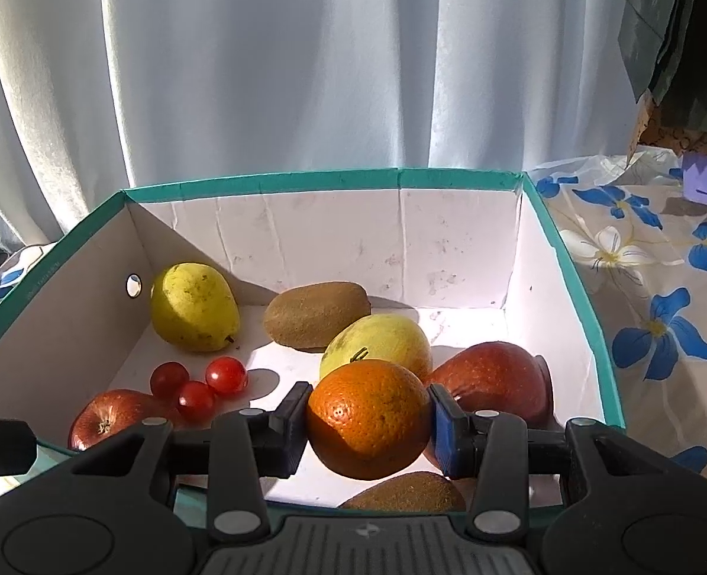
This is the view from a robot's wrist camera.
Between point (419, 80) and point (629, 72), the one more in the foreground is point (629, 72).
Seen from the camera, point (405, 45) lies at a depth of 40.7 cm.
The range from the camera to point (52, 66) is 34.3 cm.
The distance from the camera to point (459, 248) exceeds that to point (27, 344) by 7.9 cm.
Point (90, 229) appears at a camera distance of 26.7 cm.
